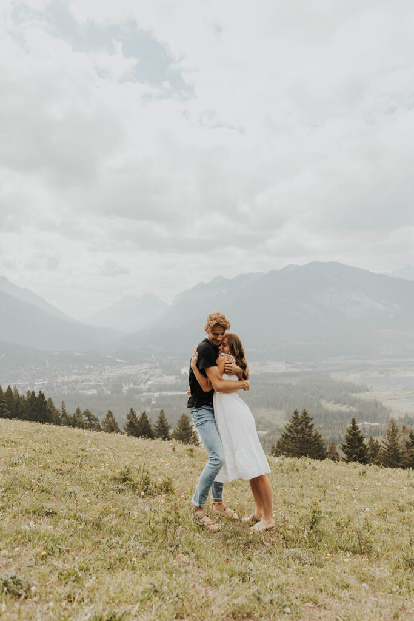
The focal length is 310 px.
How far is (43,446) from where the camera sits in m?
10.4

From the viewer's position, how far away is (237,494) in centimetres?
884

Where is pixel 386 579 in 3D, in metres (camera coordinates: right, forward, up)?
(2.70, 4.70, -4.05)

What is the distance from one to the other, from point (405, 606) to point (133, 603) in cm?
352

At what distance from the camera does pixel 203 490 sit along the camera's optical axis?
20.9ft

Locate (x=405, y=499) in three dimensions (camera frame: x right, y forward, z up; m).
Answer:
(6.00, 9.45, -5.72)

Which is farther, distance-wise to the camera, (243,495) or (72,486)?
(243,495)

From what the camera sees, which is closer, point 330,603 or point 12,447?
point 330,603

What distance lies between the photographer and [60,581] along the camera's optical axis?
395cm

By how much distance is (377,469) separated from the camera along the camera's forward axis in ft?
52.4

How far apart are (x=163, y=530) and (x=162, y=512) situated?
74 centimetres

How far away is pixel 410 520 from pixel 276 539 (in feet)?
13.6

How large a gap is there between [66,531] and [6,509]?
1.24 m

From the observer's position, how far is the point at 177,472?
401 inches

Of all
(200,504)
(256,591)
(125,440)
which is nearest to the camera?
(256,591)

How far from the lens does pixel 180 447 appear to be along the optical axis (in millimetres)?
15977

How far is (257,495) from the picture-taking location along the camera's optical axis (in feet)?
21.5

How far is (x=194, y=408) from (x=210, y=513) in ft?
8.37

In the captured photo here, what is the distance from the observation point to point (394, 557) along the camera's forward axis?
5.40m

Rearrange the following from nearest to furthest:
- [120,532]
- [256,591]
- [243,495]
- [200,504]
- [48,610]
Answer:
1. [48,610]
2. [256,591]
3. [120,532]
4. [200,504]
5. [243,495]

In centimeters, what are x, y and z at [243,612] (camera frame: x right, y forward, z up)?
(44, 379, -366)

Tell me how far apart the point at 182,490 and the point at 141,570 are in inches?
154

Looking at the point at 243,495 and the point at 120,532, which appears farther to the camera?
the point at 243,495
